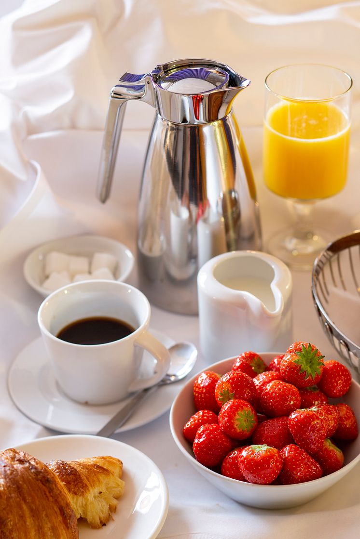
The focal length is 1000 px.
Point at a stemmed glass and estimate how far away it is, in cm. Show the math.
Position in the image: (305, 150)
Edges: (297, 268), (311, 64)
Size in pixels = sqrt((311 - 297)^2 + (268 - 64)^2) = 204 px
True size: about 18.3 cm
Depth = focal length * true size / size in pixels = 1000 * 18.3 / 204 = 89.7 cm
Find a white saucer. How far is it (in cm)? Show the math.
Position in the image: (66, 411)
Edges: (7, 386), (168, 409)
Size in pixels = sqrt((168 - 7)^2 + (409 - 386)^2) = 163 px
True size: about 12.7 cm
Depth = focal length * true size / size in pixels = 1000 * 12.7 / 163 = 77.9 cm
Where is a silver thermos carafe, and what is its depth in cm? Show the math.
Position in the image: (186, 175)
Edges: (185, 61), (189, 313)
Size in pixels = sqrt((189 - 185)^2 + (313 - 61)^2) = 252 px
True size: about 20.9 cm
Depth = focal length * true size / size in pixels = 1000 * 20.9 / 252 = 82.9 cm
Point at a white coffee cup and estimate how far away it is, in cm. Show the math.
Position in the image: (105, 358)
Edges: (63, 286), (133, 390)
Size in pixels = sqrt((133 - 63)^2 + (390 - 286)^2) = 125 px
True size: about 9.7 cm
Depth = focal length * true size / size in pixels = 1000 * 9.7 / 125 = 77.6 cm
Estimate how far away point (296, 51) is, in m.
0.951
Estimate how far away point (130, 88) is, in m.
0.796
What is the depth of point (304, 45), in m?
0.952
